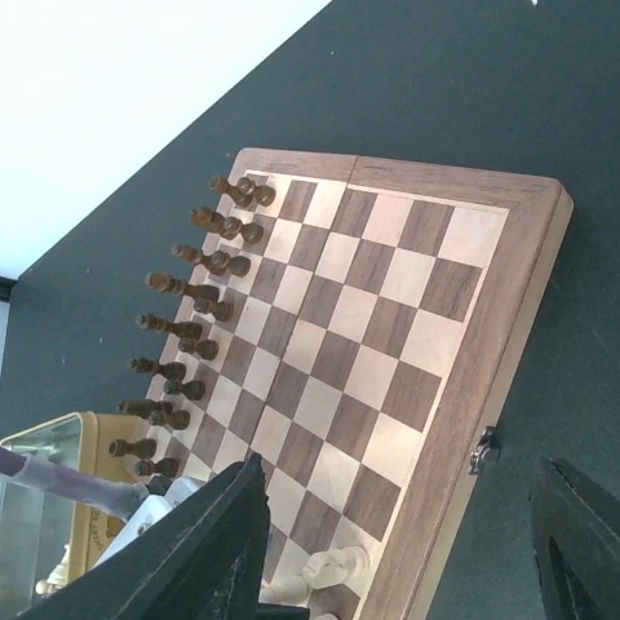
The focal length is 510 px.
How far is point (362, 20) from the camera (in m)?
0.417
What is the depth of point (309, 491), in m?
0.297
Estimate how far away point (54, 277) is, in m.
0.672
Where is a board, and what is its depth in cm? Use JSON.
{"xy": [372, 341], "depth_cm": 29.6}
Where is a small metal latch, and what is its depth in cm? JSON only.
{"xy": [487, 451], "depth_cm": 25.5}
